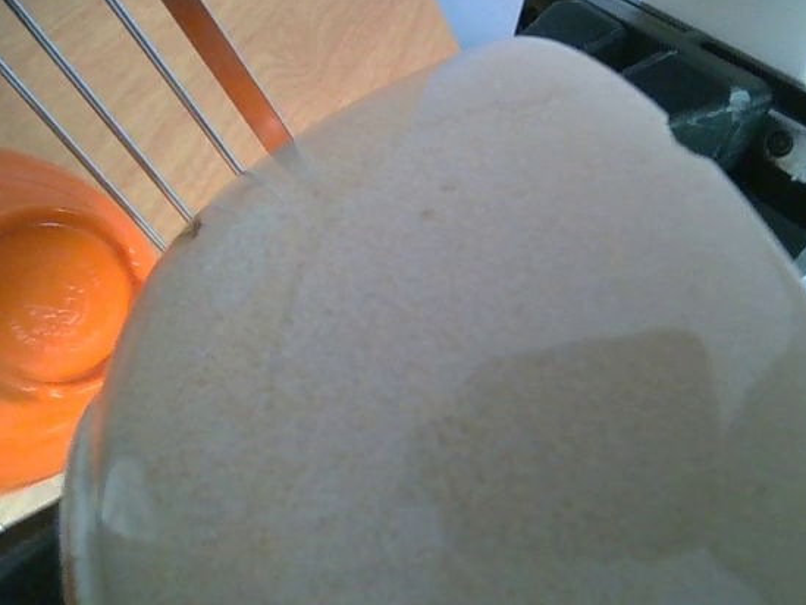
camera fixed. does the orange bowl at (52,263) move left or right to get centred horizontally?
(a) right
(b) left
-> (a)
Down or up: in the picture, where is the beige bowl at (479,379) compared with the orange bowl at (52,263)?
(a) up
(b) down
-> (b)
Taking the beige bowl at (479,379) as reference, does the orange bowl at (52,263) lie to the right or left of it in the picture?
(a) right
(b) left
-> (b)
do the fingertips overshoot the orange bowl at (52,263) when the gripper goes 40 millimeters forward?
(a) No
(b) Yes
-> (a)
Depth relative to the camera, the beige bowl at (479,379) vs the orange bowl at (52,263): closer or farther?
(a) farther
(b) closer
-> (b)
